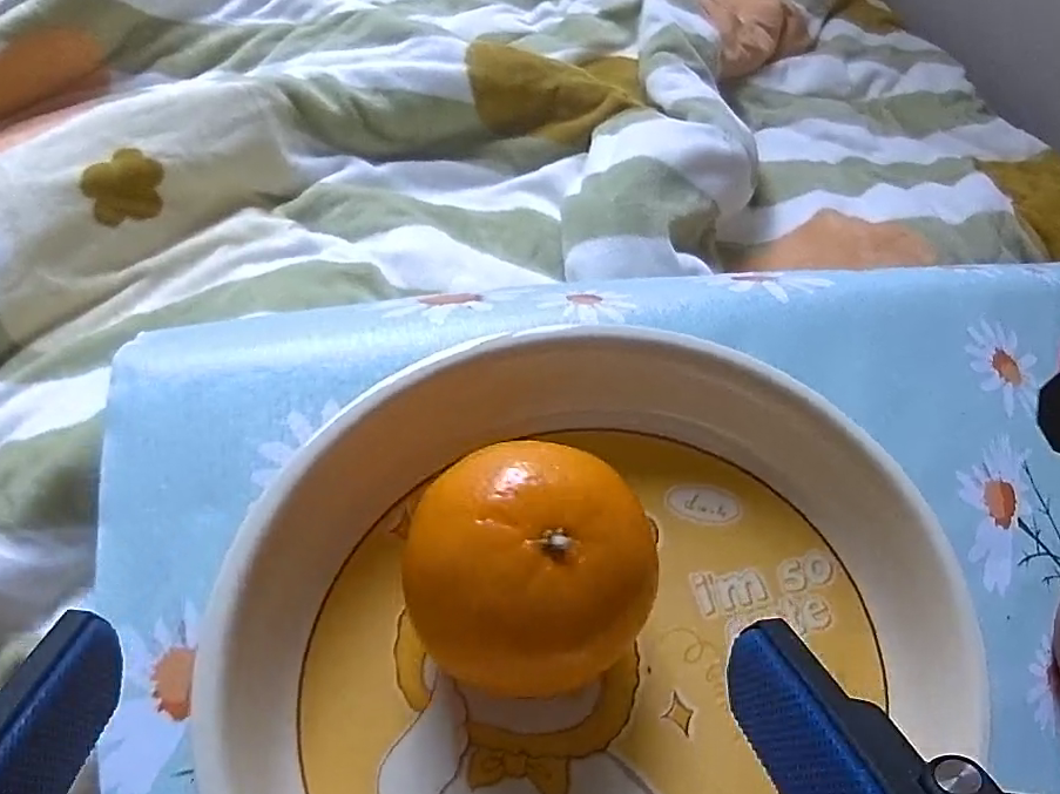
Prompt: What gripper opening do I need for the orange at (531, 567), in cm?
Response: Approx. 5.6 cm

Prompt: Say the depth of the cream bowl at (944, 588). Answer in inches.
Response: Approx. 6.3 in

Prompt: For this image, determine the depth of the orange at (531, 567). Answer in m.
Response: Approx. 0.141 m

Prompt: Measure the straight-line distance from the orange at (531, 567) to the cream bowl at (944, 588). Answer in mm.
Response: Approx. 126 mm

